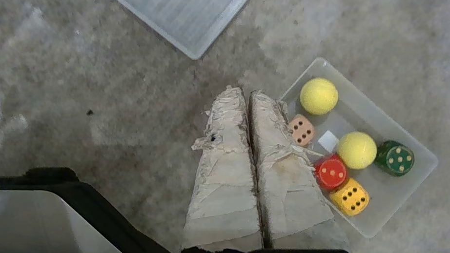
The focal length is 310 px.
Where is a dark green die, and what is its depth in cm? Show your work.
Pixel: (395, 160)
Endpoints: (387, 173), (401, 144)
Size in the image = sqrt((401 - 387)**2 + (173 - 144)**2) = 32 px
Actual size ~ 5.4 cm
Depth = focal length * actual size / size in the image = 310 * 5.4 / 32 = 52.3 cm
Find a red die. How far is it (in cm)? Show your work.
Pixel: (332, 175)
Endpoints: (323, 159), (337, 187)
Size in the image = sqrt((337 - 323)**2 + (187 - 159)**2) = 31 px
Actual size ~ 5.3 cm
Depth = focal length * actual size / size in the image = 310 * 5.3 / 31 = 53.0 cm
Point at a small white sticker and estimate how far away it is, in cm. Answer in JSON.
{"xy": [327, 141], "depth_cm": 57.8}
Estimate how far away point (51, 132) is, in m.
0.611
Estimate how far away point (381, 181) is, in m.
0.566
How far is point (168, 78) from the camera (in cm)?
60.4
